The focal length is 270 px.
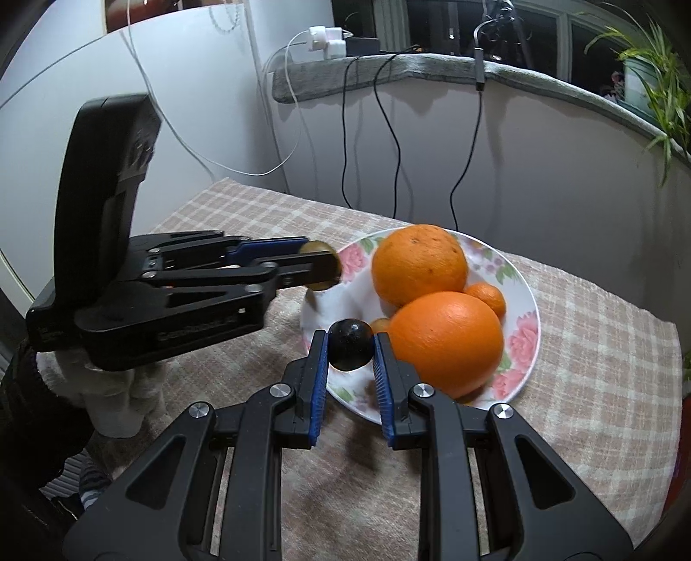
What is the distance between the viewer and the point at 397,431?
65 millimetres

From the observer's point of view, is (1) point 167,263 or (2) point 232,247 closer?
(1) point 167,263

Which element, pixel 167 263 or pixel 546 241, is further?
pixel 546 241

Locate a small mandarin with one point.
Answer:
[488, 300]

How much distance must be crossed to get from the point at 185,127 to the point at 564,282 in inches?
24.54

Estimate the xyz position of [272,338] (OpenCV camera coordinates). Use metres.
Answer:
(-0.064, 0.055, 0.215)

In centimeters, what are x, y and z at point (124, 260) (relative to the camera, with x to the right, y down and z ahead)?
(-11.3, -0.6, 9.9)

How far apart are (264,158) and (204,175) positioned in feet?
0.535

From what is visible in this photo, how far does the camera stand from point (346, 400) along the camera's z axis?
140 mm

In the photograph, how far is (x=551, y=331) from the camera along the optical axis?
0.588 feet

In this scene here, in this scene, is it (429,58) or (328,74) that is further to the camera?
(328,74)

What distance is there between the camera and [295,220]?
331mm

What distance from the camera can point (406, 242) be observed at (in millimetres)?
184

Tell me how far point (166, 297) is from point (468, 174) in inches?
17.34

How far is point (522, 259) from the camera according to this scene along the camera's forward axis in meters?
0.244

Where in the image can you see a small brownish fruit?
(380, 325)

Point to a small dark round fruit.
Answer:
[350,350]

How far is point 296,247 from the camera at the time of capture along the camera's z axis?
179mm

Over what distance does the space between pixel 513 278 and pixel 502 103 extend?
0.275 metres

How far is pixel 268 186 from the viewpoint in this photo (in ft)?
2.007
